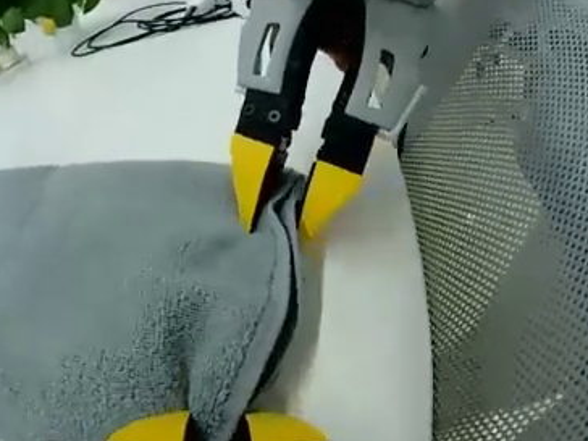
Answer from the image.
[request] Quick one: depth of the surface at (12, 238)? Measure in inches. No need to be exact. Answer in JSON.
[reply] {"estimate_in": 6}
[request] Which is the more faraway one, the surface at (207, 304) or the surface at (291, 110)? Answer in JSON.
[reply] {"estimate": "surface at (291, 110)"}
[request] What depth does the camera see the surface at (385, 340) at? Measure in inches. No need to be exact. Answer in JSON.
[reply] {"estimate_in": 6}
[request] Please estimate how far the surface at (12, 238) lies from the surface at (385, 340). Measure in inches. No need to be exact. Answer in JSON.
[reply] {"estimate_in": 9}
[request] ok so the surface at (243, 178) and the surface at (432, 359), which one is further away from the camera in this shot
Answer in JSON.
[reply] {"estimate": "surface at (243, 178)"}
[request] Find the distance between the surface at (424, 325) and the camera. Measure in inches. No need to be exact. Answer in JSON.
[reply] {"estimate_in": 6}
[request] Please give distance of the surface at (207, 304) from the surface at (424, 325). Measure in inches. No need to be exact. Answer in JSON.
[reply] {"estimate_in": 4}
